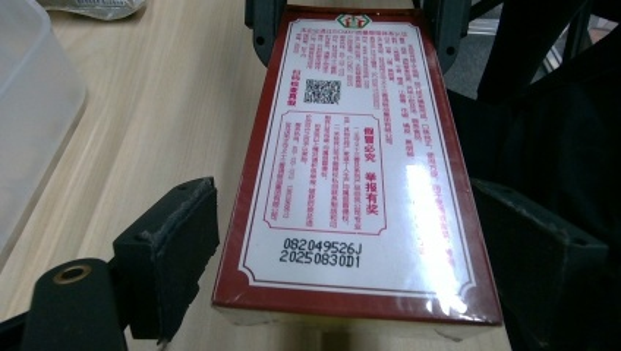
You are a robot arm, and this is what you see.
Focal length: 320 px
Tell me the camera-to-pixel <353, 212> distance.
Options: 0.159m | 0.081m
0.081m
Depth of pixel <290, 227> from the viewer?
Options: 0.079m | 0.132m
0.079m
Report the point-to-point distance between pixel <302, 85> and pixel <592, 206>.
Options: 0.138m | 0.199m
0.199m
